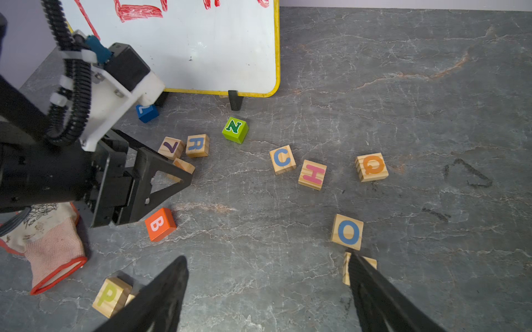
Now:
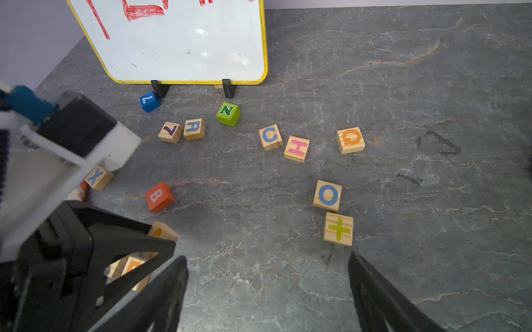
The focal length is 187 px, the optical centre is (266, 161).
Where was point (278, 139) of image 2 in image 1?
[292, 163]
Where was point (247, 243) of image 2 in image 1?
[258, 281]
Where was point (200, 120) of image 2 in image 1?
[204, 136]
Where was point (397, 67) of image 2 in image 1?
[421, 82]
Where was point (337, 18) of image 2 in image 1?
[354, 20]
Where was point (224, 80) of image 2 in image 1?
[230, 92]
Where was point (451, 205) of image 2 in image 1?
[482, 247]
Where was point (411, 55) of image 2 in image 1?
[436, 68]
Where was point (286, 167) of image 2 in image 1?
[300, 194]
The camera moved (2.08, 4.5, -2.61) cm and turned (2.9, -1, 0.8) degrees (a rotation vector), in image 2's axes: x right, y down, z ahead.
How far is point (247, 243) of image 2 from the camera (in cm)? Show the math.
Same point in image 1: (258, 281)
Lens distortion: small, but non-square pixels can throw off triangulation
Estimated depth ≈ 23.7 cm
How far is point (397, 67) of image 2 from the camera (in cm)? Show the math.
Same point in image 1: (421, 82)
Lens distortion: small, but non-square pixels can throw off triangulation
Estimated depth ≈ 31.3 cm
